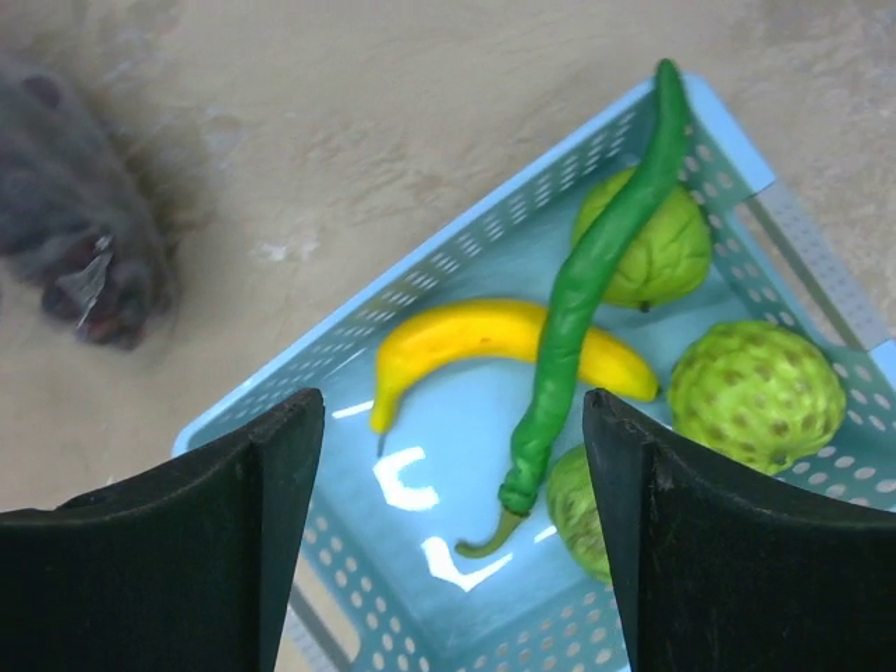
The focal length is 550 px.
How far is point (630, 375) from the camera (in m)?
0.284
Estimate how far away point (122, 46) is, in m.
0.339
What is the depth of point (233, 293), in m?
0.342
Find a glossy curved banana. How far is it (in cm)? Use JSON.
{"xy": [478, 328], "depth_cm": 28.5}
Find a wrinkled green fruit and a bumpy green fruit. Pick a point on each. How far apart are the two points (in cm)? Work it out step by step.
Wrinkled green fruit: at (758, 395), depth: about 23.6 cm
Bumpy green fruit: at (570, 493), depth: about 26.6 cm
Offset across the image: about 9.1 cm
Depth offset = 26.6 - 23.6 = 3.0 cm
Distance = sqrt(offset across the image^2 + depth offset^2) = sqrt(9.1^2 + 3.0^2) = 9.6 cm
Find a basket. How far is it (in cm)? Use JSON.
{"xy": [427, 609], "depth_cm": 33.6}
